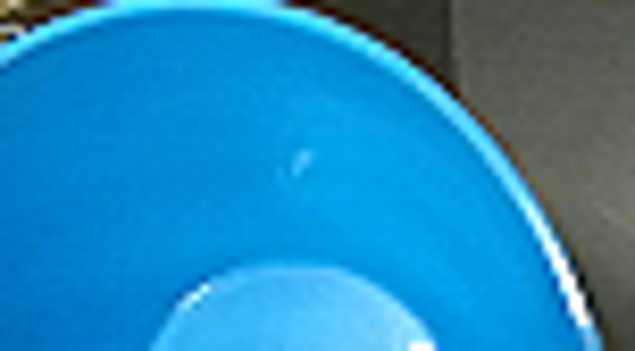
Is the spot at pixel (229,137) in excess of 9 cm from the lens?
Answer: Yep.
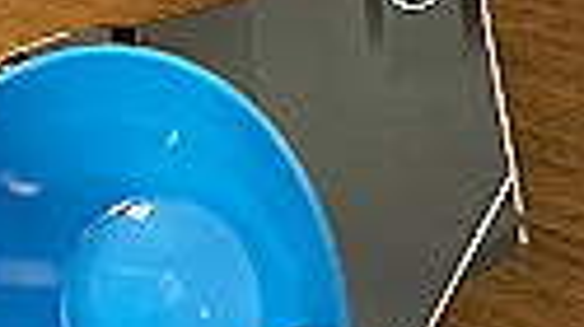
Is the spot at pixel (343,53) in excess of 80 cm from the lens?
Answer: Nope.
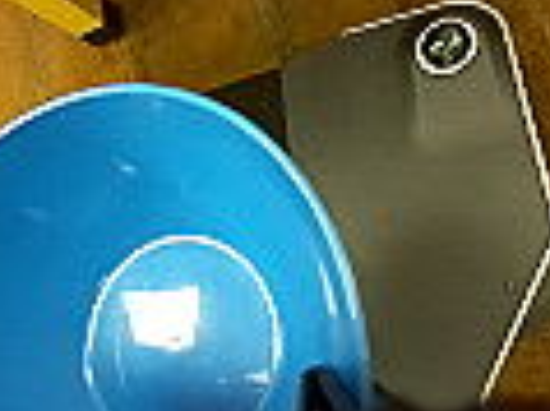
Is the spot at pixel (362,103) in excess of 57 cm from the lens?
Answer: Nope.
